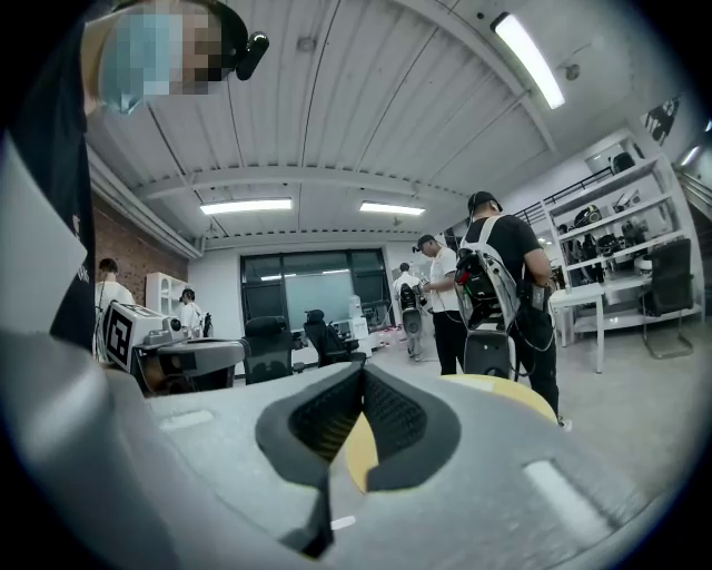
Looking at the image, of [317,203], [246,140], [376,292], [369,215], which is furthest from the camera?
[376,292]

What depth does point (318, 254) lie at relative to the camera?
412.7cm

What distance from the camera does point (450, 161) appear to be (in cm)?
206.5

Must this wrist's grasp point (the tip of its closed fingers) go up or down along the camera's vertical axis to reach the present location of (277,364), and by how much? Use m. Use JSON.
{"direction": "down", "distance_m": 0.729}

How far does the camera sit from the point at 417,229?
4.539m

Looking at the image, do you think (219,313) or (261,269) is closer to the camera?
(219,313)

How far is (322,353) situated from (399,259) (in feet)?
10.794

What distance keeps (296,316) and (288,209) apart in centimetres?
227.2

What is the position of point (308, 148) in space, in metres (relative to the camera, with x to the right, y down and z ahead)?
(-0.593, -1.545, 1.623)

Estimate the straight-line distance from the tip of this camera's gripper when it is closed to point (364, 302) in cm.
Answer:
414.3

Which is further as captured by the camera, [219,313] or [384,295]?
[384,295]

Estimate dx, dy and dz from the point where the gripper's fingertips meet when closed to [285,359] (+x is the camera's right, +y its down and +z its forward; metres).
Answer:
(-0.697, 0.685, 1.332)

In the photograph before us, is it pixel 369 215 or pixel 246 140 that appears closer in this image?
pixel 246 140

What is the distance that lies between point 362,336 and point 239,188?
132.60 inches

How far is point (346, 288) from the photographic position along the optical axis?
13.701ft

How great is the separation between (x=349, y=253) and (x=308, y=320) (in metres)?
2.546

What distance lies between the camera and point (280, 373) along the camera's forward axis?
136.9cm

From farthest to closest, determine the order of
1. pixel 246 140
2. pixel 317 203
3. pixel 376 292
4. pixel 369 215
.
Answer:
pixel 376 292
pixel 369 215
pixel 317 203
pixel 246 140

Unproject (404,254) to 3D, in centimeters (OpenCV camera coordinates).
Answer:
(124.1, -74.5, 455.1)

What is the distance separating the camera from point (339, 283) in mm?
4155

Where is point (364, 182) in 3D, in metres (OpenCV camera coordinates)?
(0.066, -1.384, 2.152)

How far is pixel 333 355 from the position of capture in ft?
5.802

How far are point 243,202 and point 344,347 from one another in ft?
7.349

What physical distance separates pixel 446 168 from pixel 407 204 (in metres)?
1.073

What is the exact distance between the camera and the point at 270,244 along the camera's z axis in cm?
337.9

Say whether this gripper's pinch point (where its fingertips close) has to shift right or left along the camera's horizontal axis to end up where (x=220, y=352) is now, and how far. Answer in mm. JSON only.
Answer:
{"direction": "left", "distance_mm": 142}

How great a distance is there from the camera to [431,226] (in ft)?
14.477
